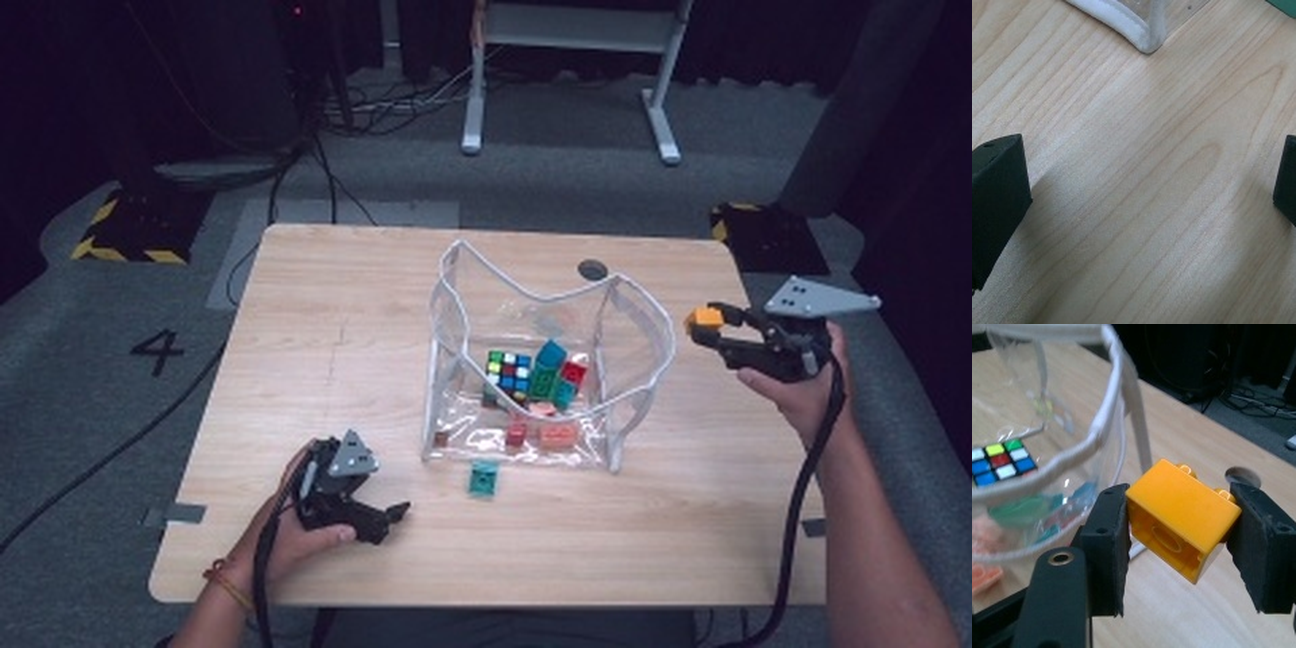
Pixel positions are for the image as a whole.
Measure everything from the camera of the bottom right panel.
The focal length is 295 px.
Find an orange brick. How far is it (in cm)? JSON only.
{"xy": [1180, 517], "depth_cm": 8.3}
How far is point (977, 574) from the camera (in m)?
0.239
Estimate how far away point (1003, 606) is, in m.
0.061
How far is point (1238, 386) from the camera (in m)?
2.027
